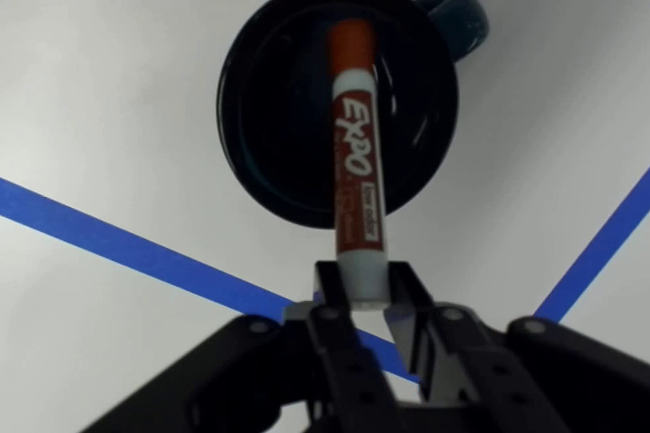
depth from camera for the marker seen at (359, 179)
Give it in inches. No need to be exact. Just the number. 7
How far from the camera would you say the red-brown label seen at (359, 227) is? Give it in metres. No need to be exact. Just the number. 0.17
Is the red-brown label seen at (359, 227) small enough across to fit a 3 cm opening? Yes.
